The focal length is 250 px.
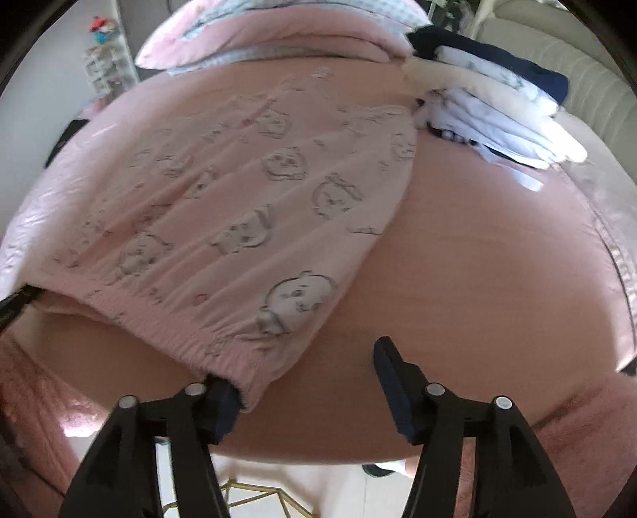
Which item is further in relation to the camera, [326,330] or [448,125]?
[448,125]

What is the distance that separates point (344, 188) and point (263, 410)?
0.15 metres

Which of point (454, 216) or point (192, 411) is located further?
point (454, 216)

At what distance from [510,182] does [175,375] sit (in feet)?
1.27

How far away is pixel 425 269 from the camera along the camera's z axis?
0.547 ft

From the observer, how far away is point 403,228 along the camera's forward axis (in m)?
0.18

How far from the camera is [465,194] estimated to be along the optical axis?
0.677 ft

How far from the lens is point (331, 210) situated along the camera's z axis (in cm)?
15.9

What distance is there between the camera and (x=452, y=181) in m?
0.21

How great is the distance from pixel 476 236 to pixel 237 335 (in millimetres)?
202

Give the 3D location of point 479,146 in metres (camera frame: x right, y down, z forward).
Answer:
(0.216, -0.168, 0.241)

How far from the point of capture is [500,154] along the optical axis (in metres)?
0.23

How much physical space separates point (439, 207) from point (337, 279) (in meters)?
0.14

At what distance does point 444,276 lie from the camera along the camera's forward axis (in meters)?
0.16

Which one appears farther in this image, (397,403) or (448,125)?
(448,125)

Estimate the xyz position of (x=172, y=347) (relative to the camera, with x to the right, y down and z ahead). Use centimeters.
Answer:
(-7.1, 3.7, 10.1)

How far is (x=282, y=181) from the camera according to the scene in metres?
0.17
